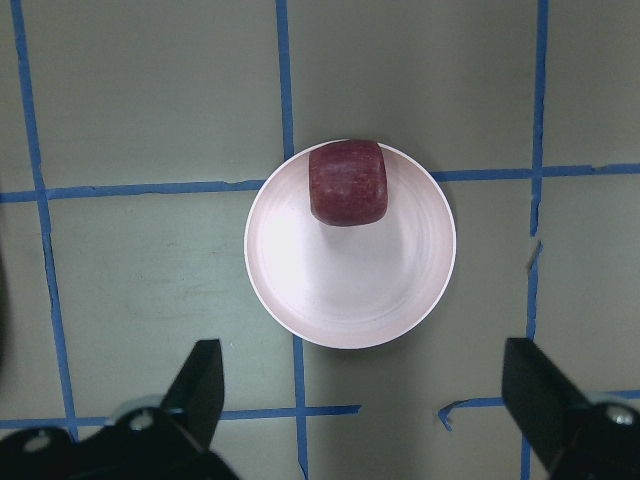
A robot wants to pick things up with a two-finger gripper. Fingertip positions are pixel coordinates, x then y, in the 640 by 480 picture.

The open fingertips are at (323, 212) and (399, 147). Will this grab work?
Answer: No

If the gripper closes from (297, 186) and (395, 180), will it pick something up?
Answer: Yes

